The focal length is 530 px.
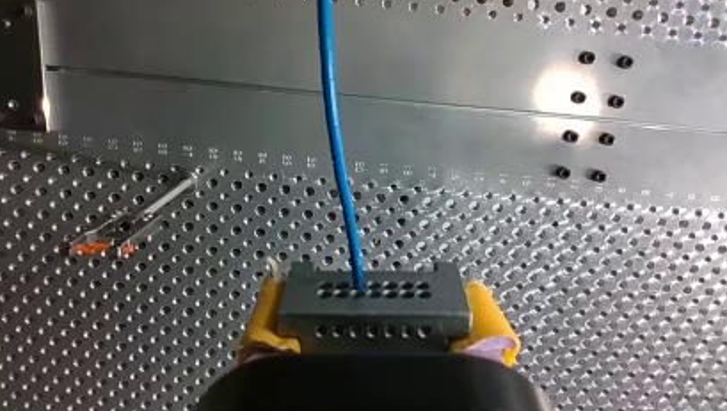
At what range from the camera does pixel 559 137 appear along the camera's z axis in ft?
1.427

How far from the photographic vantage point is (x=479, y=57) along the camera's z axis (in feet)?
1.371

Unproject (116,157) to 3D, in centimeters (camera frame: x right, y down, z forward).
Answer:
(-20.0, -3.9, 43.8)

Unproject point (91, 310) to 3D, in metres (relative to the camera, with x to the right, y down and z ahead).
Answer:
(-0.241, 0.093, 0.475)

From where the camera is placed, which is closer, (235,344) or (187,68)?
(187,68)

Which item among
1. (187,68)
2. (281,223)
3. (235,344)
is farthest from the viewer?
(235,344)

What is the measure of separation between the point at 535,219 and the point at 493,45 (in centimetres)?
14.8

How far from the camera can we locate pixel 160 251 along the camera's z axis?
1.511ft

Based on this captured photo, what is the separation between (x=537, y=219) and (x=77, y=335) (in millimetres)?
420

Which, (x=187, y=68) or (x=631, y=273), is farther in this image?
(x=631, y=273)

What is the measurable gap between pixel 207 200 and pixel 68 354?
203 mm

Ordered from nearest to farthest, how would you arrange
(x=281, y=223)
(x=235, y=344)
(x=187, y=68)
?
(x=187, y=68) < (x=281, y=223) < (x=235, y=344)

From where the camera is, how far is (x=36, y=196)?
447 mm

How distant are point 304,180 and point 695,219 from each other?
33.2 cm

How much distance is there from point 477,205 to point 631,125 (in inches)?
5.38

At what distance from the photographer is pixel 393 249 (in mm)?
461

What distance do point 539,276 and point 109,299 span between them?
37.9 cm

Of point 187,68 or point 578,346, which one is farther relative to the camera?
point 578,346

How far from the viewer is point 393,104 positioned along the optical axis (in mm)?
427

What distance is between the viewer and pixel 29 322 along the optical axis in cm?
48.0

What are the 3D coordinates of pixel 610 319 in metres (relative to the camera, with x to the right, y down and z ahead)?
(0.223, 0.103, 0.480)

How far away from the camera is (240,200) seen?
1.471ft

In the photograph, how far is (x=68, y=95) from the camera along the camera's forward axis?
425 mm
